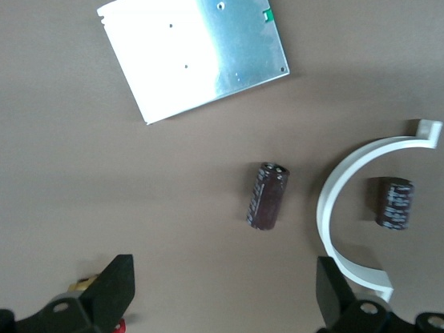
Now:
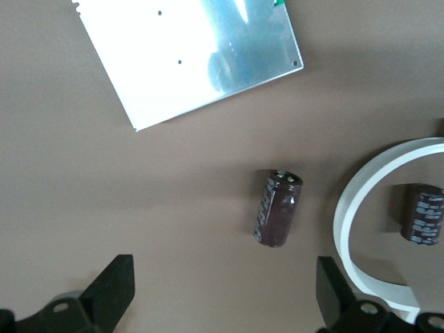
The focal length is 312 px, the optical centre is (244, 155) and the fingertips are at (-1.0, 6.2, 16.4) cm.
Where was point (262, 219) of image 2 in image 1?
[253, 205]
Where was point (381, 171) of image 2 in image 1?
[357, 163]
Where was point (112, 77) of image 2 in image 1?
[129, 78]
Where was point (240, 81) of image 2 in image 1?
[236, 83]
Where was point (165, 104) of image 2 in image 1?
[173, 101]
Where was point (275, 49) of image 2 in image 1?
[266, 57]
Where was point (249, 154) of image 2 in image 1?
[244, 149]
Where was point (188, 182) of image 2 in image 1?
[190, 174]
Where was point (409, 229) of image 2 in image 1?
[382, 216]
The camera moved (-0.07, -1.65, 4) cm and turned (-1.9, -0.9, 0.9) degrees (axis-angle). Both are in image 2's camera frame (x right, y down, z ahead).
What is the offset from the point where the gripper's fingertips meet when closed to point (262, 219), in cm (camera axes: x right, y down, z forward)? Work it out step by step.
Same point in image 1: (253, 205)
Lens distortion: small
With the camera's turn undone = (253, 205) rotated by (1.9, 0.9, -0.9) degrees = (259, 194)
Disparity in y = 194 - 219 = -25 px
Pixels from centre = 194 - 155 = 39 px
Depth = (focal length × move down - pixels from centre × move ahead) / disparity = (312 × (-1.65) - 39 × 4) / (-25) = (-514.8 - 156) / (-25) = -670.8 / (-25) = 26.8 cm
Right of the camera = (x - centre x) × depth / focal length = (262 - 244) × 26.8 / 312 = 1.5 cm
Down from the camera = (y - centre y) × depth / focal length = (219 - 155) × 26.8 / 312 = 5.5 cm
From the fingertips = (right, down, depth) - fingertips = (1.5, 5.5, 26.8) - (-1.0, 6.2, 16.4) = (2.5, -0.7, 10.4) cm
If I closed now, would that point be between the fingertips? no
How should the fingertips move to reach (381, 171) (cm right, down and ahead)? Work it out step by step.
Same point in image 1: (357, 163)
Lens distortion: small
With the camera's turn undone = (357, 163) rotated by (1.9, 0.9, -0.9) degrees = (363, 151)
Disparity in y = 151 - 171 = -20 px
Pixels from centre = 151 - 155 = -4 px
Depth = (focal length × move down - pixels from centre × move ahead) / disparity = (312 × (-1.65) - (-4) × 4) / (-20) = (-514.8 - (-16)) / (-20) = -498.8 / (-20) = 24.9 cm
Right of the camera = (x - centre x) × depth / focal length = (381 - 244) × 24.9 / 312 = 10.9 cm
Down from the camera = (y - centre y) × depth / focal length = (171 - 155) × 24.9 / 312 = 1.3 cm
From the fingertips = (right, down, depth) - fingertips = (10.9, 1.3, 24.9) - (-1.0, 6.2, 16.4) = (11.9, -4.9, 8.5) cm
If I closed now, would that point be between the fingertips? no
